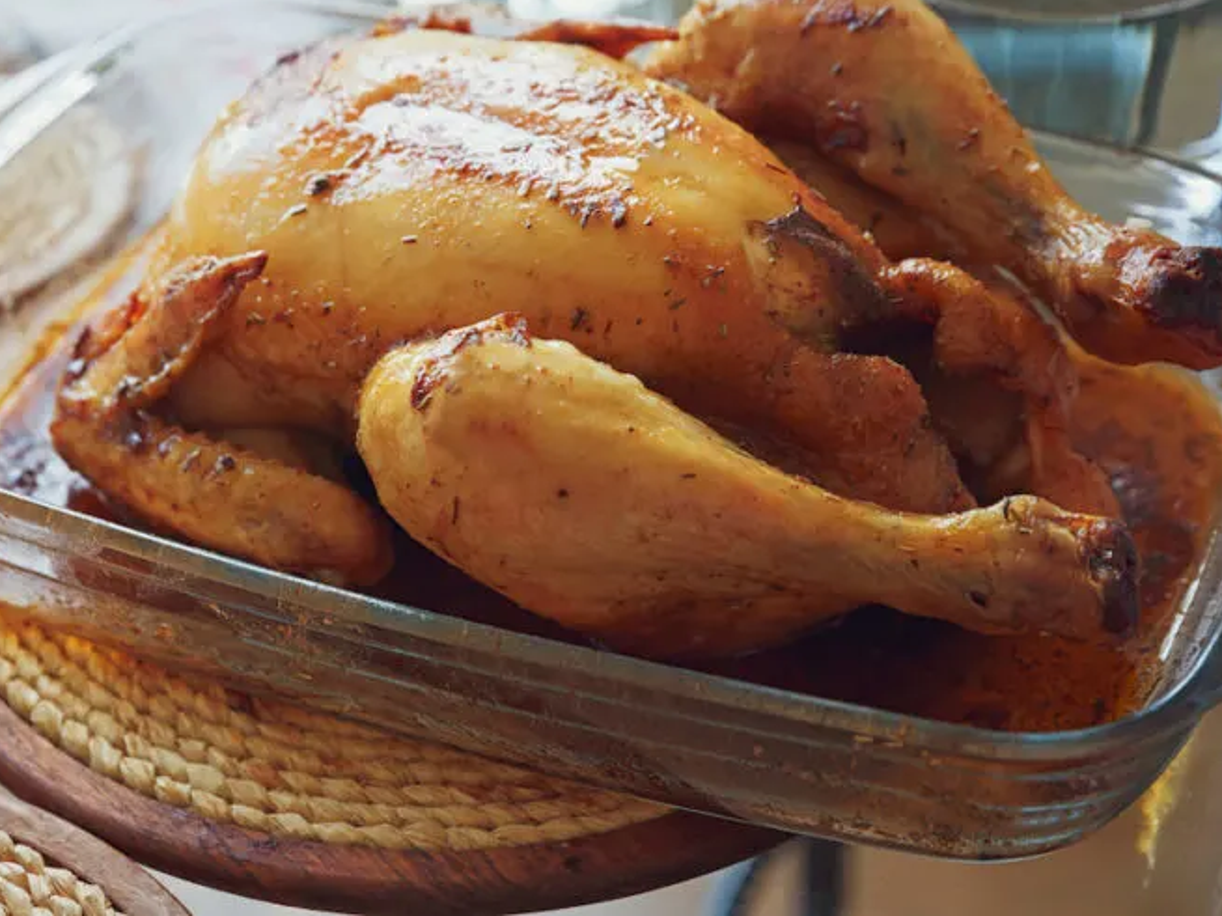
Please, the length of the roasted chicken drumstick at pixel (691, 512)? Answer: 5.6 in
